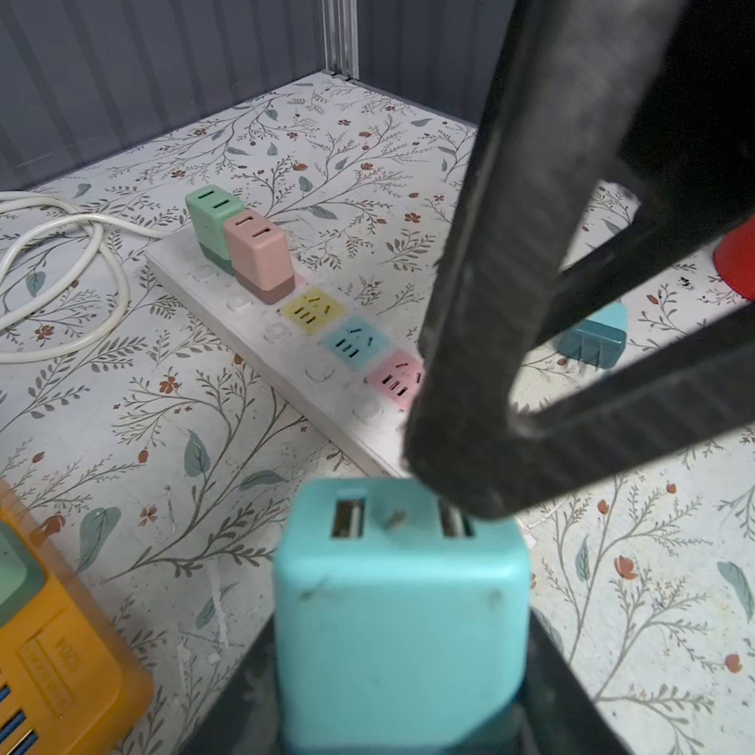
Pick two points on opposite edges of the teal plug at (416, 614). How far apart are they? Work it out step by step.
Actual size ≈ 3.8 cm
Edges: (275, 618), (528, 612)
Apparent size = √((528 − 275)² + (618 − 612)²) = 253 px
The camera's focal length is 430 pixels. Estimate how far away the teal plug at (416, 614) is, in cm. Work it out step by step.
Depth = focal length × actual size / apparent size = 430 × 3.8 / 253 = 6.5 cm
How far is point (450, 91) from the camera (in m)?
0.64
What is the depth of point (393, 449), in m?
0.24
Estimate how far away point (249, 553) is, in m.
0.23
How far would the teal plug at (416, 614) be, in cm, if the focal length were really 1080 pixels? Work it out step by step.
Depth = focal length × actual size / apparent size = 1080 × 3.8 / 253 = 16.2 cm
